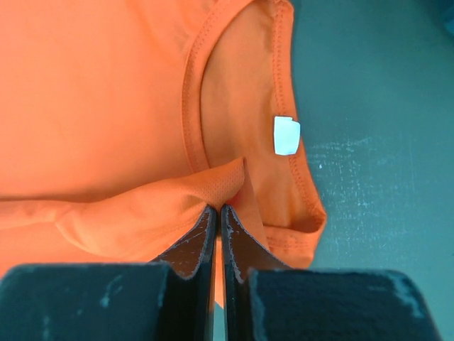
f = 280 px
### Right or left: which direction should I push the orange cloth at pixel (139,104) to widen its gap from the photo's centre line?
left

### Is the strip of image to the left of the orange cloth at pixel (139,104) wider than the strip to its right?
no

